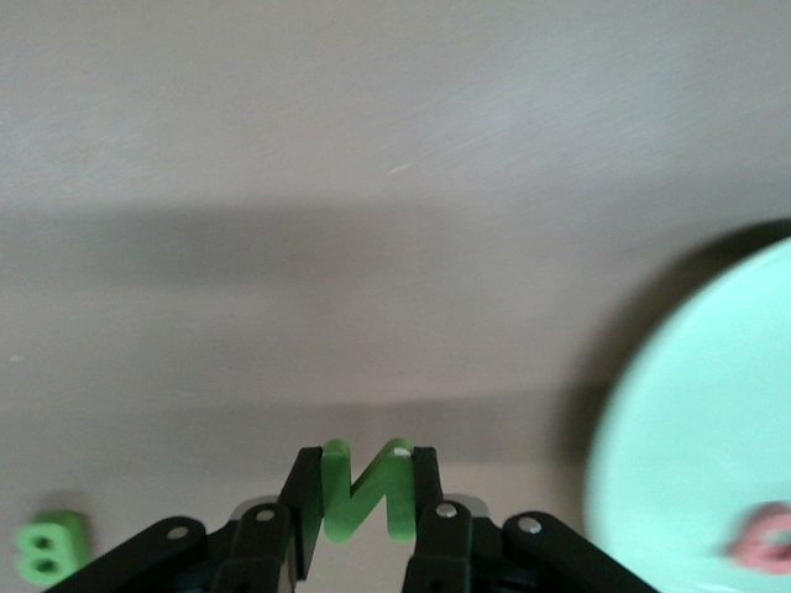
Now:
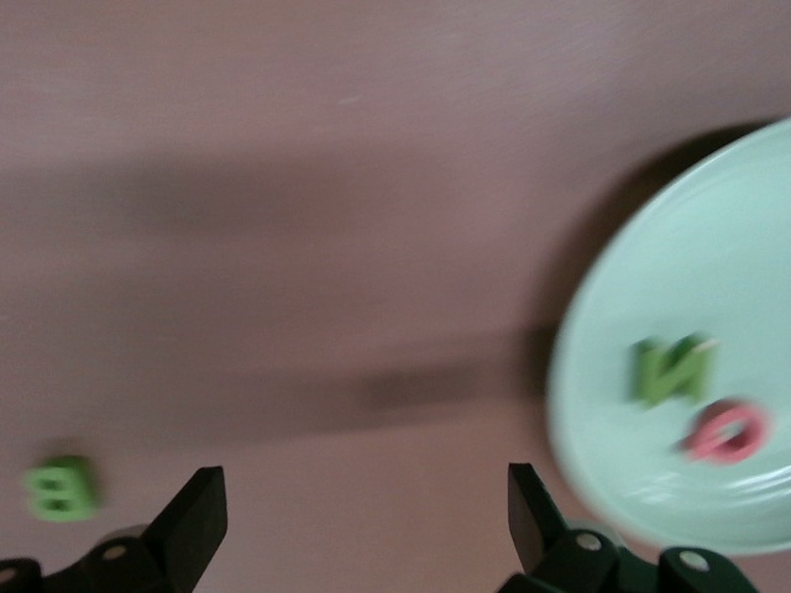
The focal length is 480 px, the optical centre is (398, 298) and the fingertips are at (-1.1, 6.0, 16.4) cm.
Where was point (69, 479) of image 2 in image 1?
[61, 538]
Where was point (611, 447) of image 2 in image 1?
[651, 546]
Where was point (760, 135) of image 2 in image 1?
out of view
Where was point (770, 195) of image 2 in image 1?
out of view
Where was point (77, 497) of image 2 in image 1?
[66, 558]
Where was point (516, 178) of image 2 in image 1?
[561, 255]
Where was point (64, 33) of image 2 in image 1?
[130, 87]
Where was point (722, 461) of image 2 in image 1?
[767, 570]
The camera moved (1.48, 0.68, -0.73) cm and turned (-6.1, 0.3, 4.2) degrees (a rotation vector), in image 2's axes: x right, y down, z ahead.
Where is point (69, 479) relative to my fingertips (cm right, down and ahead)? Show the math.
In image 1: (61, 538)
Lens distortion: small
Without the rotation = (61, 538) rotated by (6.1, -0.3, -4.2) degrees = (89, 500)
Shift in y = 500 - 479 = 21 px
Pixels from centre = 500 - 298 = 202 px
Depth = (focal length · move down - pixels from centre · move ahead) / shift = (480 · 0.68 - 202 · (-0.73)) / 21 = (326.4 - (-147.46)) / 21 = 473.86 / 21 = 22.6 cm
Right of the camera ≈ -15.7 cm
Down from the camera ≈ 8.6 cm
Offset = (right, down, depth) - fingertips = (-15.7, 8.6, 22.6) - (-1.1, 6.0, 16.4) = (-14.6, 2.6, 6.2) cm
Between the fingers? no
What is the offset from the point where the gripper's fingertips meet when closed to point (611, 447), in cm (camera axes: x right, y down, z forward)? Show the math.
In image 1: (651, 546)
Lens distortion: small
Without the rotation = (651, 546) rotated by (6.1, -0.3, -4.2) degrees = (651, 466)
Shift in x = 651 - 611 = 40 px
Pixels from centre = 651 - 398 = 253 px
Depth = (focal length · move right - pixels from centre · move ahead) / shift = (480 · 1.48 - 253 · (-0.73)) / 40 = (710.4 - (-184.69)) / 40 = 895.09 / 40 = 22.4 cm
Right of the camera = (x - centre x) · depth / focal length = (611 - 398) · 22.4 / 480 = 9.9 cm
Down from the camera = (y - centre y) · depth / focal length = (447 - 298) · 22.4 / 480 = 7.0 cm
Offset = (right, down, depth) - fingertips = (9.9, 7.0, 22.4) - (-1.1, 6.0, 16.4) = (11.0, 1.0, 6.0) cm
Between the fingers? no
